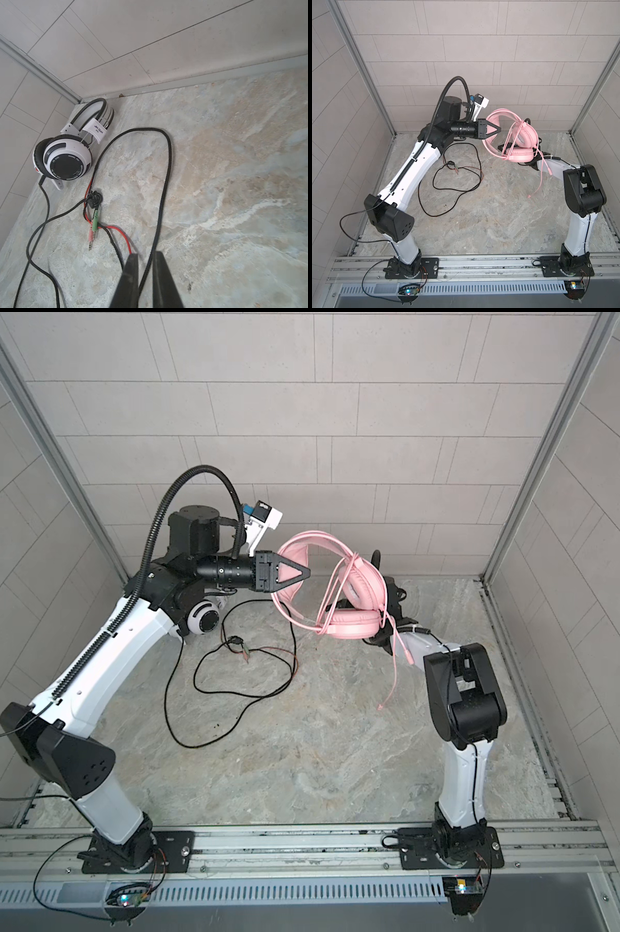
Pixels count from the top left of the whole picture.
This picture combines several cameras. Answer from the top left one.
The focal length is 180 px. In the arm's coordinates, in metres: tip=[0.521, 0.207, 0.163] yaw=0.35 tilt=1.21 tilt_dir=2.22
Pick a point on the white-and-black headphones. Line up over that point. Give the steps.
White-and-black headphones: at (66, 156)
Where the gripper would land: (228, 282)
Error right in the picture ≈ -0.244 m
Error up in the picture ≈ 0.213 m
Picture right, in the arm's axes = (cos(yaw), sin(yaw)) = (cos(0.35), sin(0.35)) = (0.939, 0.343)
Picture up, in the arm's axes = (-sin(yaw), cos(yaw)) = (-0.343, 0.939)
Move = error right * picture right + error up * picture up = -0.244 * (0.939, 0.343) + 0.213 * (-0.343, 0.939) = (-0.302, 0.116) m
Goal = tip + move = (0.521, 0.207) + (-0.302, 0.116) = (0.219, 0.323) m
Distance to move = sqrt((-0.302)^2 + 0.116^2) = 0.324 m
Lined up already (within 0.02 m)? 0.324 >= 0.02, so no
